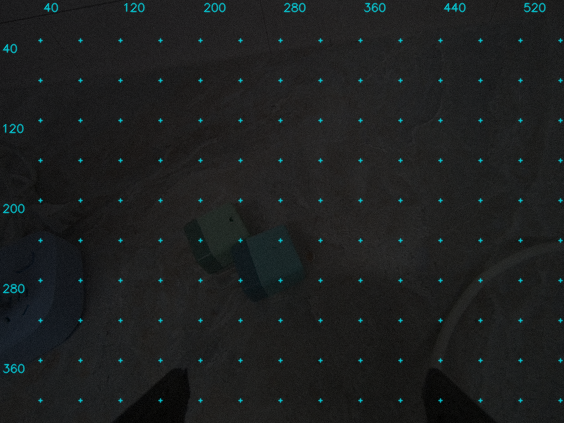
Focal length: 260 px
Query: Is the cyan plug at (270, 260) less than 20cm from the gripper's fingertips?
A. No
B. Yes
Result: B
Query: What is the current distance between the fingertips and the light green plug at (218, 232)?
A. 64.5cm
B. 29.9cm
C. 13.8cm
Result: C
